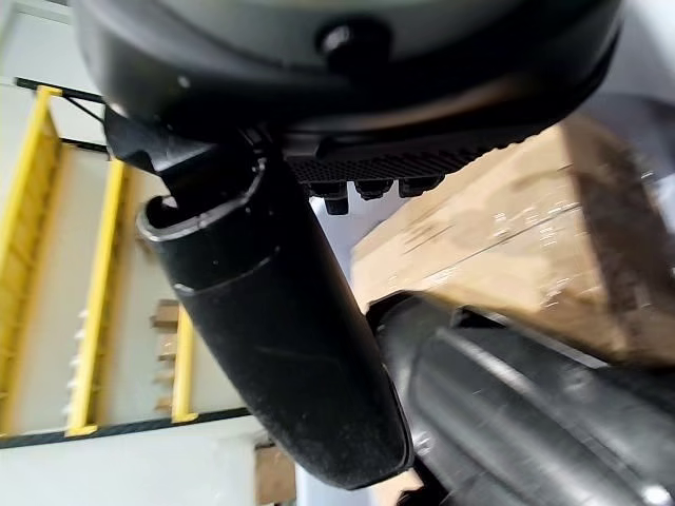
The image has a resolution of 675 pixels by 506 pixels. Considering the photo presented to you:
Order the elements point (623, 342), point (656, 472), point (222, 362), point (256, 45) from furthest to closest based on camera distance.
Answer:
point (623, 342), point (656, 472), point (222, 362), point (256, 45)

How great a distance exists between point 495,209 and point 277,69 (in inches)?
9.40

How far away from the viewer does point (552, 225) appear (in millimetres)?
212

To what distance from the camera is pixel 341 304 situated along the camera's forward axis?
7.3 cm

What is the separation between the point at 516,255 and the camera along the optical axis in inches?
8.99

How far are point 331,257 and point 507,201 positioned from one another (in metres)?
0.214

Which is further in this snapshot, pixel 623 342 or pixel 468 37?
pixel 623 342

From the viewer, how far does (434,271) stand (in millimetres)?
296

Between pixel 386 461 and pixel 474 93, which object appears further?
pixel 386 461

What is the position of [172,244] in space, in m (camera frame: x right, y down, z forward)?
(-0.029, -0.003, 0.058)

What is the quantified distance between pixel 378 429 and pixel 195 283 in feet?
0.198

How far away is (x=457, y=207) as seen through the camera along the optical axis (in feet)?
0.912

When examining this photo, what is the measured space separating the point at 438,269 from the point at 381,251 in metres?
0.102

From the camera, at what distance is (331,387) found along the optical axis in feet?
0.248

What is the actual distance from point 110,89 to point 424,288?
0.287 m

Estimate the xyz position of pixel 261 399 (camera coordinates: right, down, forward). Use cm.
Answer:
(-1.7, 3.2, 7.5)

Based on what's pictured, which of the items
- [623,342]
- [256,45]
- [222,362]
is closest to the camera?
[256,45]

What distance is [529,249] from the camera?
0.724ft

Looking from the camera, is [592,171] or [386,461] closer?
[386,461]

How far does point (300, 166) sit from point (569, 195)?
215 mm

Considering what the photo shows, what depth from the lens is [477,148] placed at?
66mm

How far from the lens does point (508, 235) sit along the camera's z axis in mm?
234

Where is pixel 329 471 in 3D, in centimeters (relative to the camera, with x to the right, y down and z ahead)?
(-0.2, 5.8, 8.8)
